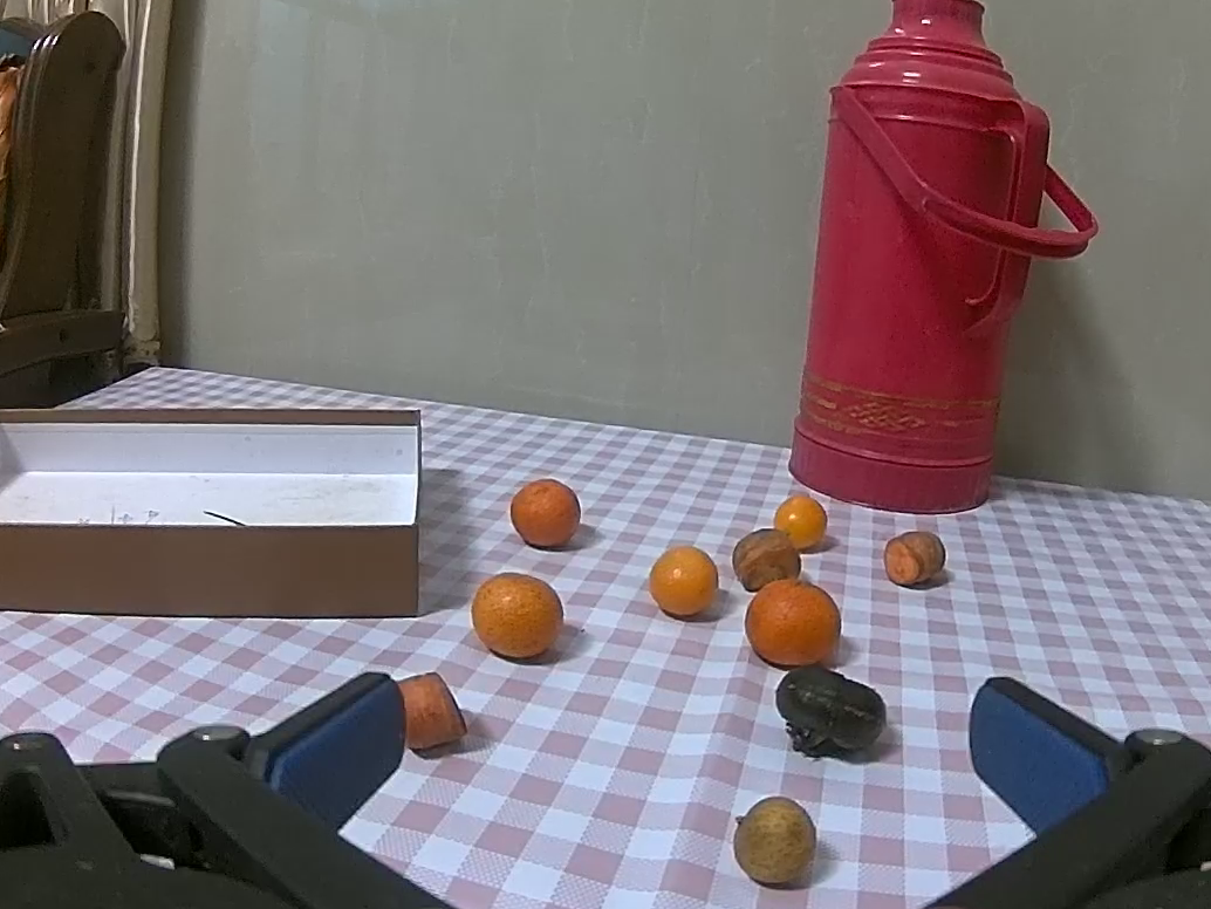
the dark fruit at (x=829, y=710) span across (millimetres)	43
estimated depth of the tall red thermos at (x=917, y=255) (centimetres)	54.9
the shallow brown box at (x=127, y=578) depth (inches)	13.6
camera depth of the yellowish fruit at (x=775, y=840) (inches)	9.5
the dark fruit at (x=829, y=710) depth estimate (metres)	0.305
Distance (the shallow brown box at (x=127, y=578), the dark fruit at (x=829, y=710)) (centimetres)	32.0
